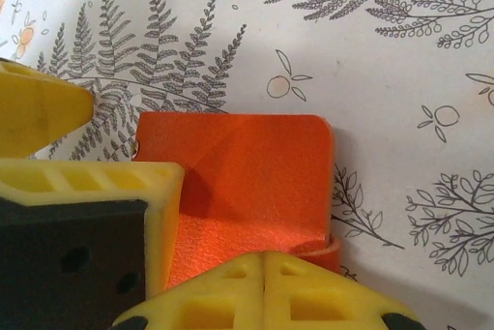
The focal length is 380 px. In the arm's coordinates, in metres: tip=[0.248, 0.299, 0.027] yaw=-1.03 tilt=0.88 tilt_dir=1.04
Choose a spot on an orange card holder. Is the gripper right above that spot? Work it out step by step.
Orange card holder: at (247, 174)
Spot straight below the gripper: (295, 270)
Error right in the picture ≈ -0.007 m
Error up in the picture ≈ 0.027 m
Picture right, in the arm's axes = (cos(yaw), sin(yaw)) = (cos(-1.03), sin(-1.03)) = (0.515, -0.857)
Picture up, in the arm's axes = (-sin(yaw), cos(yaw)) = (0.857, 0.515)
Move = error right × picture right + error up × picture up = -0.007 × (0.515, -0.857) + 0.027 × (0.857, 0.515) = (0.020, 0.020) m
Target = tip + move = (0.248, 0.299) + (0.020, 0.020) = (0.268, 0.319) m
Length of the move = √(0.020² + 0.020²) = 0.028 m
Lined up (within 0.02 m)? 0.028 ≥ 0.02, so no
